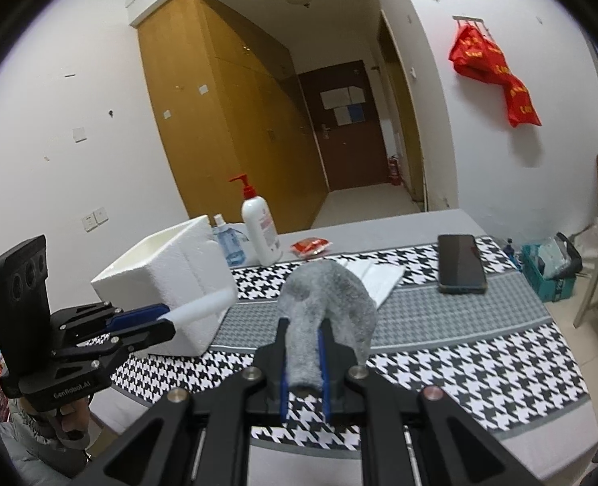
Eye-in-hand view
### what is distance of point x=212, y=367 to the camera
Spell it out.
twenty-nine centimetres

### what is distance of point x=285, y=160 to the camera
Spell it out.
two hundred thirty-one centimetres

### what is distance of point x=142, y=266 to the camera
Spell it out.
twenty-five centimetres

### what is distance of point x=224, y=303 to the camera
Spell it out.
eighteen centimetres

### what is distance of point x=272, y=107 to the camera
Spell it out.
two hundred fifteen centimetres

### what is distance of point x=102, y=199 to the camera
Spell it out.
one hundred seven centimetres

